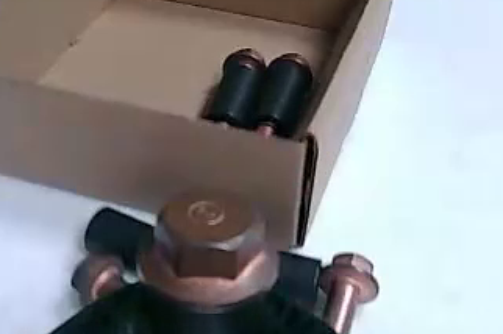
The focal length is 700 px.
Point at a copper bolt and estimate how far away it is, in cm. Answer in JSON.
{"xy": [347, 280], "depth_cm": 23.6}
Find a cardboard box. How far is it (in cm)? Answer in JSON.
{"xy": [131, 72], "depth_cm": 35.5}
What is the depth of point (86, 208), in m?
0.278
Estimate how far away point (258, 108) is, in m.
0.307
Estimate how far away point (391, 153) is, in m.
0.306
